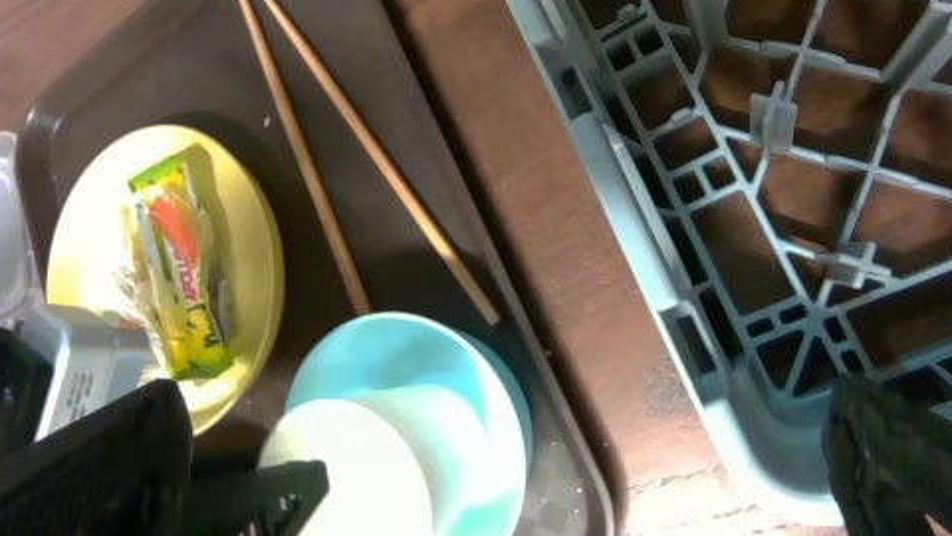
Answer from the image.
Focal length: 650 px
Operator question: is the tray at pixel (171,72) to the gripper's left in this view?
Yes

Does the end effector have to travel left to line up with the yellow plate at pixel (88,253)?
Yes

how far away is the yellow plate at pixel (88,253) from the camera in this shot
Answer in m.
0.415 m

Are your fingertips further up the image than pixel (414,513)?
Yes

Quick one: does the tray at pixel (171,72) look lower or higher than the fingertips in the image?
Higher

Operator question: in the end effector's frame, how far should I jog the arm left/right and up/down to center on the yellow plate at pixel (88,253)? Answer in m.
Left: 0.265 m, then down: 0.134 m

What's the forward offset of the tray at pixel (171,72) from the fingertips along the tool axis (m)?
0.333 m

